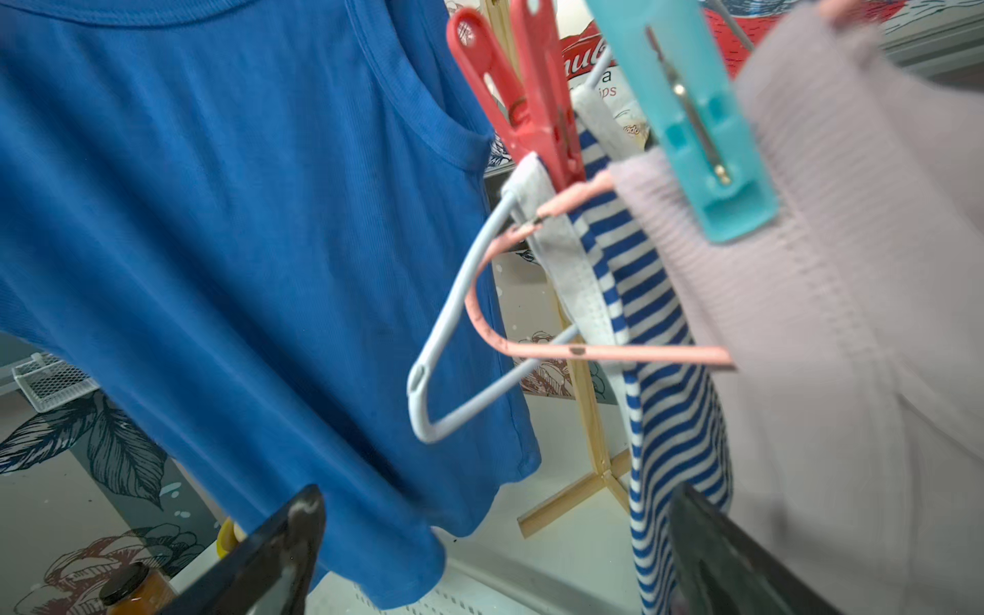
What lateral and vertical jog brings the TCP onto the line toward the red clothespin?
1) right by 1.2cm, down by 8.5cm
2) right by 1.2cm, up by 8.5cm
2
Depth of the red clothespin from the viewer?
1) 5.5cm
2) 3.1cm
3) 17.8cm
4) 9.9cm
4
